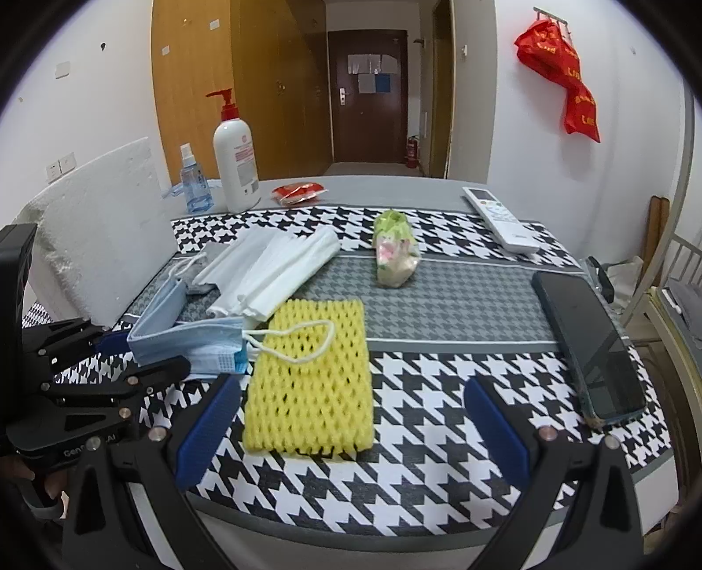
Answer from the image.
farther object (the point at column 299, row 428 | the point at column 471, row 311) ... point at column 471, row 311
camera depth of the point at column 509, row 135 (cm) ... 95.7
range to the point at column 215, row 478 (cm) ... 10.6
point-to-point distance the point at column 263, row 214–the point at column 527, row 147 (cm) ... 127.1
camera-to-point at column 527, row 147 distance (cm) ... 96.7
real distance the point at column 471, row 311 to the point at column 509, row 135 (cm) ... 122.6
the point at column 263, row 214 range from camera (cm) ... 37.1
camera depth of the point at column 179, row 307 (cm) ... 20.6
